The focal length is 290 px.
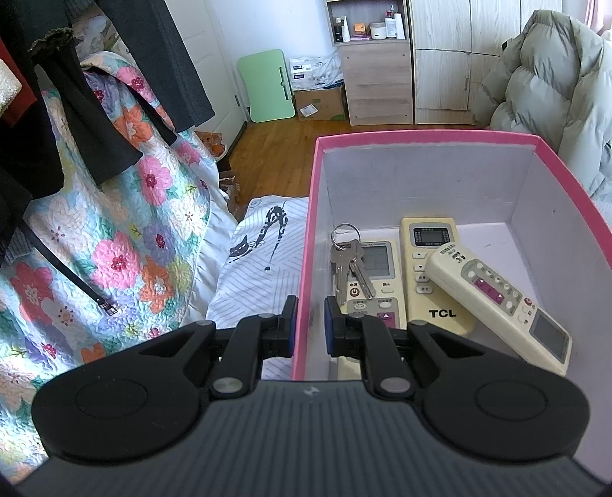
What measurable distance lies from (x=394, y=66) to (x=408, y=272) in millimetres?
1728

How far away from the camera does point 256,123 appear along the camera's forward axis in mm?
2191

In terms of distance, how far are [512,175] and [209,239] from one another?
97.4 cm

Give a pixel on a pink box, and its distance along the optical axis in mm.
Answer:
(421, 136), 201 mm

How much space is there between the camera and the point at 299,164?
1662mm

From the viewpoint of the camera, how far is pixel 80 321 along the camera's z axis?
1.768 ft

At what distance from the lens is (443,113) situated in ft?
5.409

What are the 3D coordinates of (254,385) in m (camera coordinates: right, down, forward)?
(-0.013, 0.035, 0.061)

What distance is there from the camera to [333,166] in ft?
0.736

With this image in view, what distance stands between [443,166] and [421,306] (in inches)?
4.55

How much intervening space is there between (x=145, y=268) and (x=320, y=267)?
2.323 ft

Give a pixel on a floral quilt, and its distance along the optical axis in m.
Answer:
(115,229), 0.596 m

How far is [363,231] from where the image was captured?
10.76 inches

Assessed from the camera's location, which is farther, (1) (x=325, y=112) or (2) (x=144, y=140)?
(1) (x=325, y=112)

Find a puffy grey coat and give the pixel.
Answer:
[555,96]

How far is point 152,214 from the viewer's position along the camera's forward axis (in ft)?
2.672

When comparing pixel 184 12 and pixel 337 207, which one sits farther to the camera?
pixel 184 12

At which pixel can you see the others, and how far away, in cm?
(497, 294), 15.7 cm

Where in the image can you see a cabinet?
(379, 77)

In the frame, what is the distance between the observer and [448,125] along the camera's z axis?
1.702 metres

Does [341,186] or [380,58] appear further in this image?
[380,58]

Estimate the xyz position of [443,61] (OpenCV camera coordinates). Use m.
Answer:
(0.818, -1.085, 1.377)

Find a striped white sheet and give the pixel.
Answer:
[260, 260]
